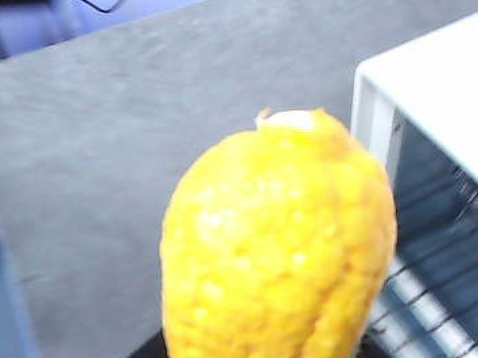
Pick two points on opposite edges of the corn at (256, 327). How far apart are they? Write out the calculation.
Actual size ≈ 3.4 cm
Edge pixels: (163, 327), (365, 327)
Size in pixels = 365 - 163 = 202 px
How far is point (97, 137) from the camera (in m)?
0.634
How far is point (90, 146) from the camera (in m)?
0.627
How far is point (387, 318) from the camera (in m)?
0.455
